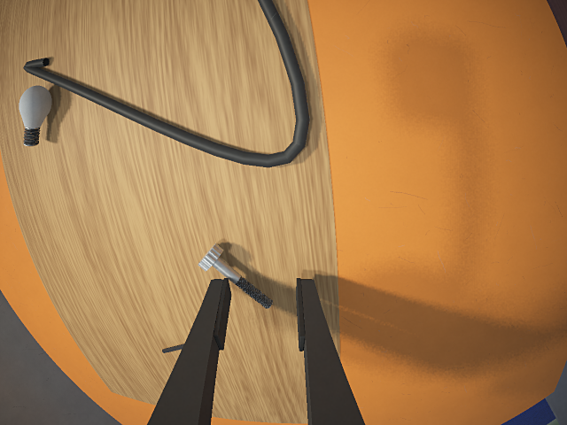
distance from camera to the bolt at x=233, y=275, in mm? 131 mm
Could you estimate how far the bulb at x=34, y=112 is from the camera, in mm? 103 mm
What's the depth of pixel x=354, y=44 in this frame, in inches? 3.9 in
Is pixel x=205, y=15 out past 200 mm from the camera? No
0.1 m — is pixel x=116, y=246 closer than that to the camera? No
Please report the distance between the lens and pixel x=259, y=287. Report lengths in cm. 14.3 cm
